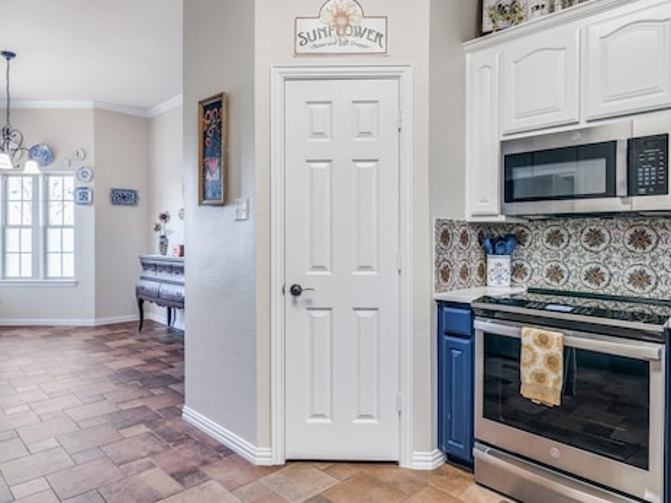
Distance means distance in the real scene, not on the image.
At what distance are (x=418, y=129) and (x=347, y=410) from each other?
5.11ft

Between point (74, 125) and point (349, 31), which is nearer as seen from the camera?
point (349, 31)

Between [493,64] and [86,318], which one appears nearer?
[493,64]

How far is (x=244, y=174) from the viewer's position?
255cm

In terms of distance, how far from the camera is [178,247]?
583cm

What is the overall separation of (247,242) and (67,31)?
9.60ft

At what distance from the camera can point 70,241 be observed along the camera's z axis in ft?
20.1

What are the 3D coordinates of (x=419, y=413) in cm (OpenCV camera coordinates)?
(45, 87, 250)

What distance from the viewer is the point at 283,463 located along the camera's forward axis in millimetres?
2515

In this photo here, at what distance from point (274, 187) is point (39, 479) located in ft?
6.33

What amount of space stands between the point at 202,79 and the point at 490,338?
2.26m

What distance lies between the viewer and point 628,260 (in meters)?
2.49

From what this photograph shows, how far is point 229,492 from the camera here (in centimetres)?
225

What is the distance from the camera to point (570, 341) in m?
2.06

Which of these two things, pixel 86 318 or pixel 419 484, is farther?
pixel 86 318

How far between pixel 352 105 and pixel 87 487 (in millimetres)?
2370

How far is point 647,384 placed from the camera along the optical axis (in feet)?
6.16

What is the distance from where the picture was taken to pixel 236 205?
8.55 feet

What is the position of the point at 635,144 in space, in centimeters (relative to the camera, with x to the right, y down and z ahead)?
(135, -48, 211)

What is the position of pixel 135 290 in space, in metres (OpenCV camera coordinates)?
(-2.75, 0.53, 6.22)

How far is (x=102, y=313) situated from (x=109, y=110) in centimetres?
278
